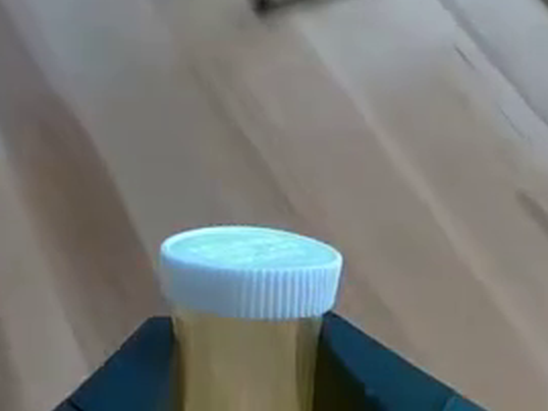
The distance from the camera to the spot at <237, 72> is 36.1 cm.
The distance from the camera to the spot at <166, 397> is 7.9 cm.
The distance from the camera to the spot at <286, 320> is 9.2 cm.
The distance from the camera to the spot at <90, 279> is 28.6 cm.
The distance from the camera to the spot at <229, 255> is 9.7 cm.
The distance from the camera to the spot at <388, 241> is 32.1 cm.
